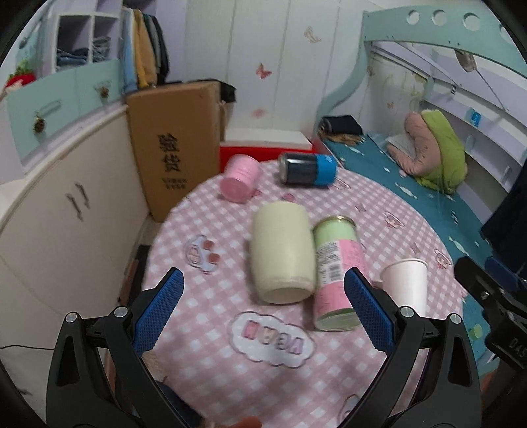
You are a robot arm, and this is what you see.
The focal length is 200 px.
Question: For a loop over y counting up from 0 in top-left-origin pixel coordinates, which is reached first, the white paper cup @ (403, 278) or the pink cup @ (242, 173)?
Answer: The pink cup

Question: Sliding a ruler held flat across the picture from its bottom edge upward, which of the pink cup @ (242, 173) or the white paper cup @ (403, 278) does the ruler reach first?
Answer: The white paper cup

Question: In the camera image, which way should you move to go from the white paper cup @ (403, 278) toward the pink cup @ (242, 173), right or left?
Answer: Left

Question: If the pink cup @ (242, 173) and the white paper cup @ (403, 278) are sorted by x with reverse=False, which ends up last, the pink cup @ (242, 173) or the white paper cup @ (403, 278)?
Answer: The white paper cup

